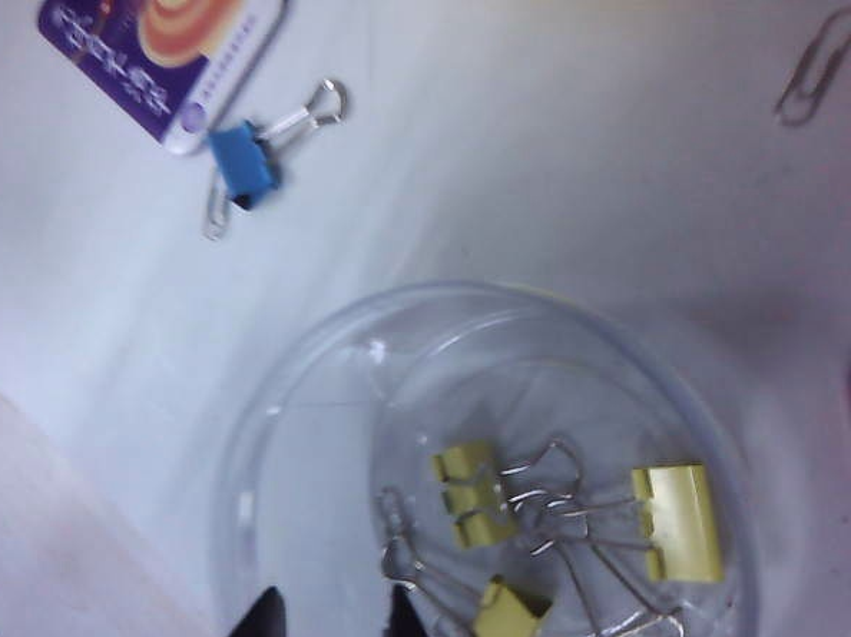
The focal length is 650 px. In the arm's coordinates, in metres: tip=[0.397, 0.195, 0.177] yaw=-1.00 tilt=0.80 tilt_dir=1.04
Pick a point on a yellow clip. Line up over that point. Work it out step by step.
Yellow clip: pixel (674, 494)
Where the gripper would land: (497, 529)
Error right in the picture ≈ 0.041 m
Error up in the picture ≈ 0.010 m
Picture right, in the arm's axes = (cos(yaw), sin(yaw)) = (cos(-1.00), sin(-1.00)) = (0.540, -0.841)
Picture up, in the arm's axes = (-sin(yaw), cos(yaw)) = (0.841, 0.540)
Move = error right · picture right + error up · picture up = 0.041 · (0.540, -0.841) + 0.010 · (0.841, 0.540) = (0.031, -0.029) m
New position = tip + move = (0.397, 0.195) + (0.031, -0.029) = (0.428, 0.166) m
Distance to move = √(0.031² + (-0.029)²) = 0.042 m
Lined up to begin with (within 0.02 m)? 0.042 ≥ 0.02, so no
